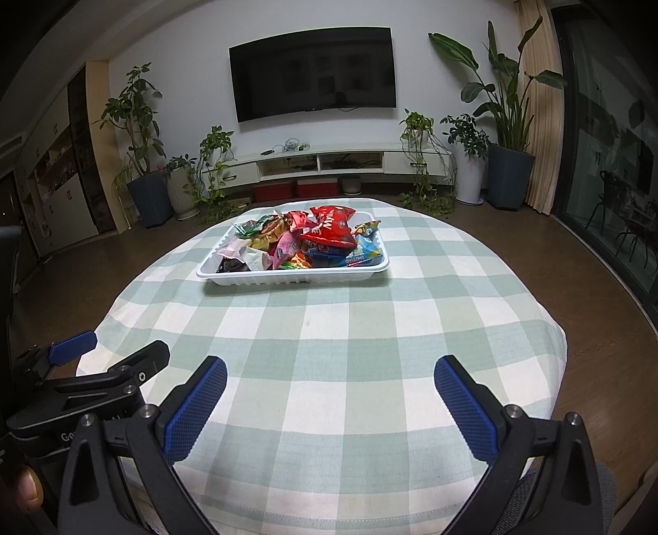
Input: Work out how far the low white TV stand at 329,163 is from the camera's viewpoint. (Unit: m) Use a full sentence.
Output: The low white TV stand at 329,163 lies at roughly 1.90 metres from the camera.
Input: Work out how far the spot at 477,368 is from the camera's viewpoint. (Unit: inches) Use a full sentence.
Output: The spot at 477,368 has a depth from the camera of 8 inches.
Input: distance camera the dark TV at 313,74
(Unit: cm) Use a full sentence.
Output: From the lens, the dark TV at 313,74 is about 150 centimetres away.
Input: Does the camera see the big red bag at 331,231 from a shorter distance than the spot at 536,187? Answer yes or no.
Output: Yes.
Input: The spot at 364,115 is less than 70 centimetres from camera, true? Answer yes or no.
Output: No.
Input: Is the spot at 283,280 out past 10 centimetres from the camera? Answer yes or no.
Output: Yes.
